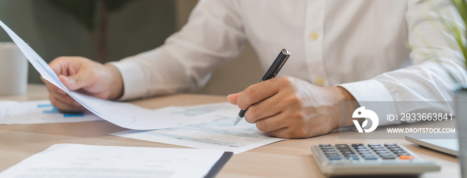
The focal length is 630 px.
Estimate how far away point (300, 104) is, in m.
0.876
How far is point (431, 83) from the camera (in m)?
0.969
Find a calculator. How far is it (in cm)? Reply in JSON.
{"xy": [369, 159], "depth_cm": 70.4}
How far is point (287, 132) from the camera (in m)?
0.876
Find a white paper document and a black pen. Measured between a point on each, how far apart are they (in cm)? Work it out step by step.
White paper document: pixel (209, 136), depth: about 89.9 cm
Black pen: pixel (269, 74), depth: about 91.5 cm
Offset in the image plane: about 12.5 cm
Depth offset = 91.5 - 89.9 = 1.6 cm
Straight-line distance = sqrt(offset in the image plane^2 + depth offset^2) = sqrt(12.5^2 + 1.6^2) = 12.6 cm
